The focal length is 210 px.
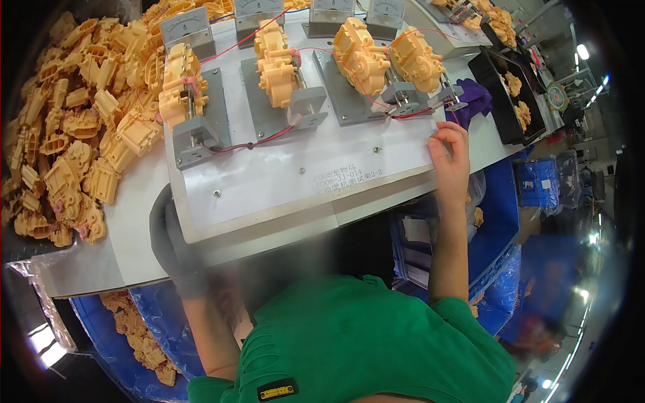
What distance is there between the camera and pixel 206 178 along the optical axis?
0.206 m

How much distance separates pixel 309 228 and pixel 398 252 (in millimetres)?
480

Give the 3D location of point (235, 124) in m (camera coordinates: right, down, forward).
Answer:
(-0.092, -0.085, 0.216)

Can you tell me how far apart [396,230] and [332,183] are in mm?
498

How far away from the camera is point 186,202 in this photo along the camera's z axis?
20.1 centimetres

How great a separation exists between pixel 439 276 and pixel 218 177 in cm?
38.2

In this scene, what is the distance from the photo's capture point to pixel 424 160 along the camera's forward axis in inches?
10.32

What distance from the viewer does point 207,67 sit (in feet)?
0.680

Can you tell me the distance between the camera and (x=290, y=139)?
22.8 cm

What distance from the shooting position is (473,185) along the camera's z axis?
0.671 metres

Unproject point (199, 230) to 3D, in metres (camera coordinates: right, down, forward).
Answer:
(-0.129, 0.035, 0.203)

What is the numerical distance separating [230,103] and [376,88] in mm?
168

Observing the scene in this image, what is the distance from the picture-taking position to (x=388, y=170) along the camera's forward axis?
25.0 cm

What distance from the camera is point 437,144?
0.242m

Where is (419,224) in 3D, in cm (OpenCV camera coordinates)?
(28.7, 7.1, 52.0)

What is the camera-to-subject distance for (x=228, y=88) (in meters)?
0.214
